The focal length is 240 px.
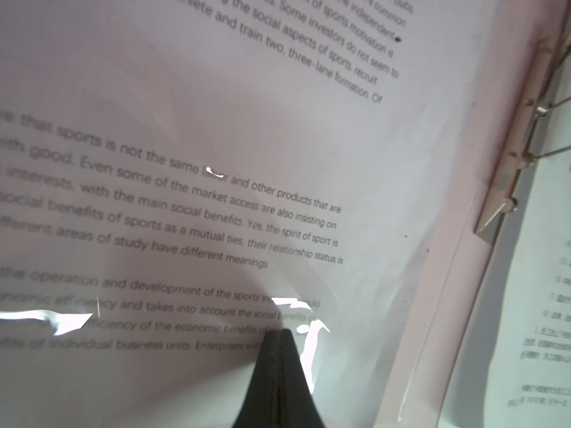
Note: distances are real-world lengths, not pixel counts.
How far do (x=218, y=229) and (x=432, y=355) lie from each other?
0.425 feet

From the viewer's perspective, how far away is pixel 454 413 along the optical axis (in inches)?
5.55

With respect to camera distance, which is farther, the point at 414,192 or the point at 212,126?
the point at 414,192

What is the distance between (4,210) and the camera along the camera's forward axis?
6.0 centimetres

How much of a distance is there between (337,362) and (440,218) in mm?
81

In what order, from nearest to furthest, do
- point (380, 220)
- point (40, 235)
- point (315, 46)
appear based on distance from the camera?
1. point (40, 235)
2. point (315, 46)
3. point (380, 220)

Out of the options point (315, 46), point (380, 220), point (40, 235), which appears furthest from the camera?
point (380, 220)

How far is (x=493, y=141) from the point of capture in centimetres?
12.6

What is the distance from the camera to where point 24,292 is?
0.064 meters

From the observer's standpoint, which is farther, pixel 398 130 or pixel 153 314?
pixel 398 130

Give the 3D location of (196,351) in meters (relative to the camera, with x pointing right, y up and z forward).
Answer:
(-0.032, -0.046, 0.085)

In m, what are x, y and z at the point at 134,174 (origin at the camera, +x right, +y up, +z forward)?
(-0.046, 0.011, 0.070)

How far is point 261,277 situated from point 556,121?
173mm

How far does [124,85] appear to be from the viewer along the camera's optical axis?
0.066 meters

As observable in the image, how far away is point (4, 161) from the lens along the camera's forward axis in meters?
0.058

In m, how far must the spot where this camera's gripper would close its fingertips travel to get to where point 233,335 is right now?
0.016

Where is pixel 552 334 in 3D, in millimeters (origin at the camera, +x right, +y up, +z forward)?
(164, -70, 157)

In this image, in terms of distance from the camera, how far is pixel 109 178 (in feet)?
0.223

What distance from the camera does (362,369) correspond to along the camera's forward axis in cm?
11.7

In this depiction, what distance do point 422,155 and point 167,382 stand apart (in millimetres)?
133

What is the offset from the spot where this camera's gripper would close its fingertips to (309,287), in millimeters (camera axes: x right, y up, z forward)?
(15, 22, 5)

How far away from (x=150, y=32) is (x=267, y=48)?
35mm

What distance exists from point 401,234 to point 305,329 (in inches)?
2.31

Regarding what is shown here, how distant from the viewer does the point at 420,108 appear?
0.348ft

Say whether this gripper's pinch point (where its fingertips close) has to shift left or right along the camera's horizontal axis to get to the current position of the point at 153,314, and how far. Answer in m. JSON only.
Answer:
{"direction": "left", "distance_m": 0.039}

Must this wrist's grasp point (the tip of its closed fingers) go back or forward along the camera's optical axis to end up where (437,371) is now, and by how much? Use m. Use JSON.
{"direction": "forward", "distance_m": 0.040}
